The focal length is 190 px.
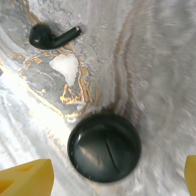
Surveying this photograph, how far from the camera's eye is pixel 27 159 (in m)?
0.155

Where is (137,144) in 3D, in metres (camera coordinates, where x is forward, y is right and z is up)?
(0.122, 0.025, -0.030)

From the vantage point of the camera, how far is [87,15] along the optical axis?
4.79 inches

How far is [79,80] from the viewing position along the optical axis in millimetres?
133

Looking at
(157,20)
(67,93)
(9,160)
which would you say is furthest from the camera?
(9,160)

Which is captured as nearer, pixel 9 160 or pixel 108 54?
pixel 108 54

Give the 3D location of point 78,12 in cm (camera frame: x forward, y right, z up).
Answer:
(12.2, -1.3, 5.4)

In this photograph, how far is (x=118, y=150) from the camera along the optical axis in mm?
119

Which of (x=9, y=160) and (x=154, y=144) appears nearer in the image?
(x=154, y=144)

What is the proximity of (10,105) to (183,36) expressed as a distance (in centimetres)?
12.9

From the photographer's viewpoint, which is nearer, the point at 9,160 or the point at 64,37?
the point at 64,37

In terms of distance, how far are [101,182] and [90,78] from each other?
0.070 m

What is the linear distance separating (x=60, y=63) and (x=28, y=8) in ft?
0.133

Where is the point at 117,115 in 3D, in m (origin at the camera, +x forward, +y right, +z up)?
(0.129, 0.013, -0.012)

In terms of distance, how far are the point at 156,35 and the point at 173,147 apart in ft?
0.260

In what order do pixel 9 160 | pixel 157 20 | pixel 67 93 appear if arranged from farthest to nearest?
1. pixel 9 160
2. pixel 67 93
3. pixel 157 20

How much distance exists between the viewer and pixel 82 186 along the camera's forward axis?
0.153 metres

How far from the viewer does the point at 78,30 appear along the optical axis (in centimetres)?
12.0

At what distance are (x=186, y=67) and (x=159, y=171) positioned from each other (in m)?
0.079

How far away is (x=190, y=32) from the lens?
11.3 centimetres

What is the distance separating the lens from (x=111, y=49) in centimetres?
12.4

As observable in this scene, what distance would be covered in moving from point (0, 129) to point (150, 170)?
117mm

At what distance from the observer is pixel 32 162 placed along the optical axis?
0.295 feet
